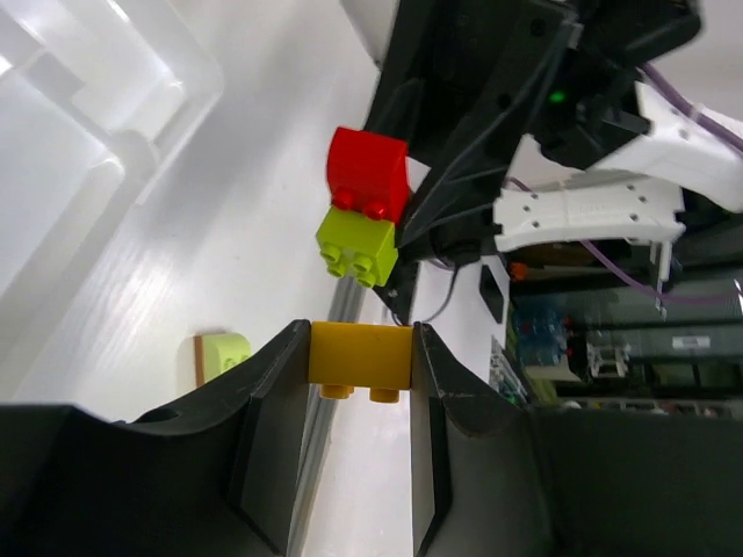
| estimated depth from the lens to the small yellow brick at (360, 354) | 140 mm |
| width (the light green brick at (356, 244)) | 41 mm |
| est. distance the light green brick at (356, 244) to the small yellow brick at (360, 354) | 76 mm |
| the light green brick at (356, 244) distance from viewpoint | 205 mm |
